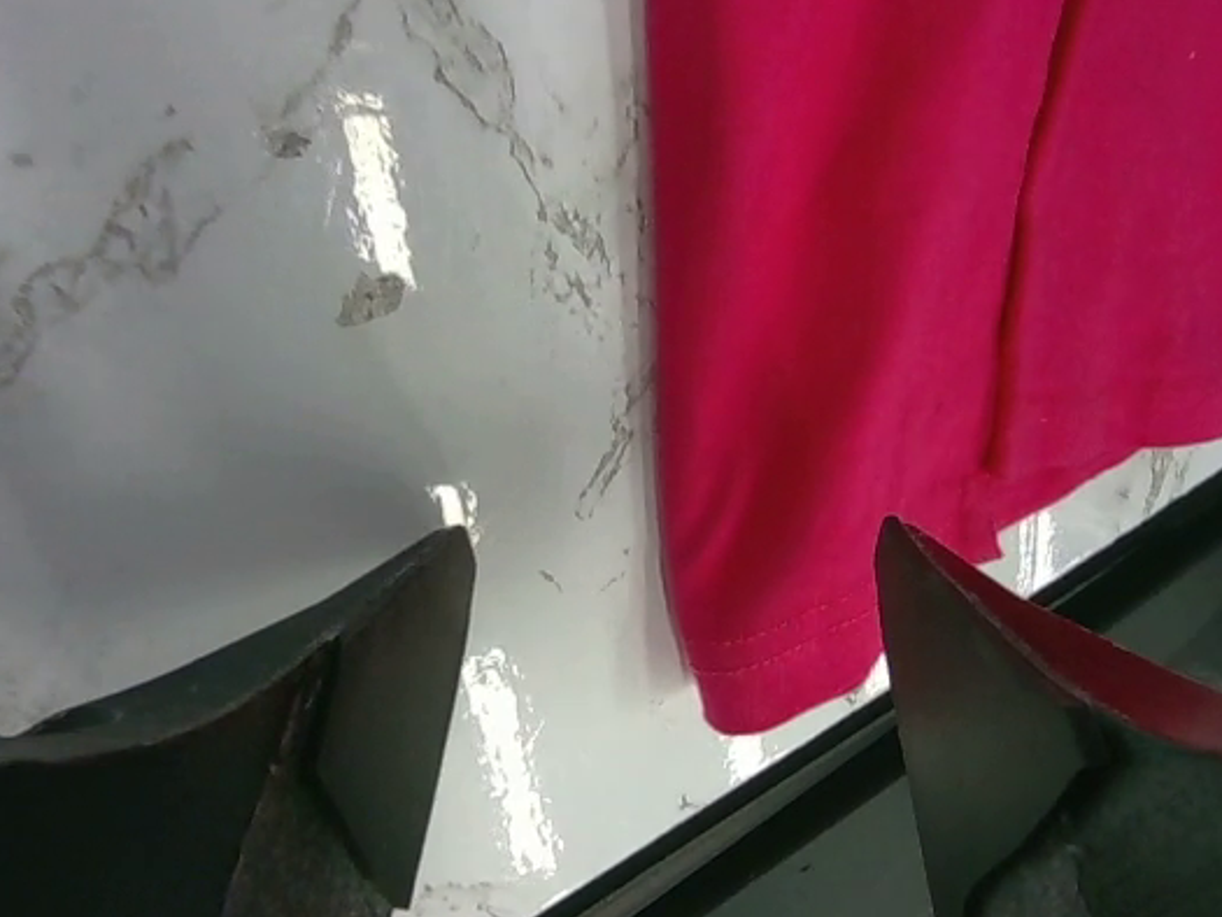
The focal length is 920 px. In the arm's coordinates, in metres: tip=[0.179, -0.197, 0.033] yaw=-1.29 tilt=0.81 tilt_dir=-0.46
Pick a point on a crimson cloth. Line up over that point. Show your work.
Crimson cloth: at (974, 117)
Where the gripper would land: (588, 500)
Offset right in the picture ≈ 0.084 m
Offset up in the picture ≈ 0.067 m
Picture right, in the arm's axes = (cos(yaw), sin(yaw)) = (cos(-1.29), sin(-1.29)) = (0.277, -0.961)
Picture up, in the arm's axes = (-sin(yaw), cos(yaw)) = (0.961, 0.277)
Move = offset right × picture right + offset up × picture up = 0.084 × (0.277, -0.961) + 0.067 × (0.961, 0.277) = (0.088, -0.062) m
Target = tip + move = (0.179, -0.197) + (0.088, -0.062) = (0.267, -0.259) m
Length of the move = √(0.088² + (-0.062)²) = 0.108 m
Lined up to begin with (within 0.02 m)? 0.108 ≥ 0.02, so no
